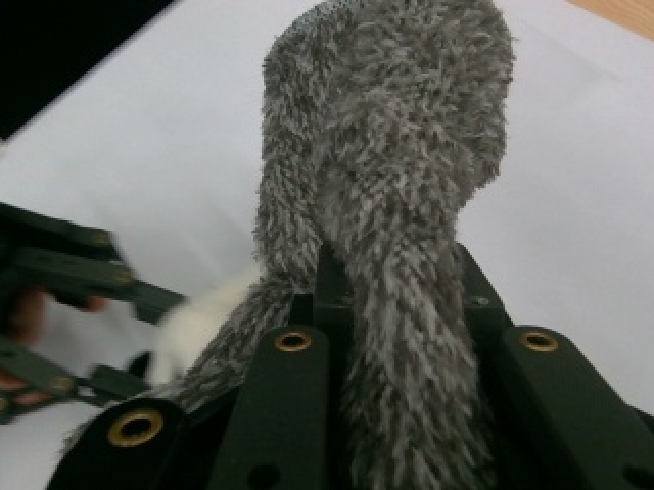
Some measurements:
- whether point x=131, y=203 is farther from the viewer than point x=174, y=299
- yes
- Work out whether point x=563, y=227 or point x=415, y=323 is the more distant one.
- point x=563, y=227
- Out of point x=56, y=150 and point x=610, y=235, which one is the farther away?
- point x=56, y=150
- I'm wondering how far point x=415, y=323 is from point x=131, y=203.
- 12.2 inches
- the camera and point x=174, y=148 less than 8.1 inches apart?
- no
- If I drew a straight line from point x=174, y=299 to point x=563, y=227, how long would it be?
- 8.4 inches
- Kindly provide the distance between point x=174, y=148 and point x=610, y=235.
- 11.8 inches
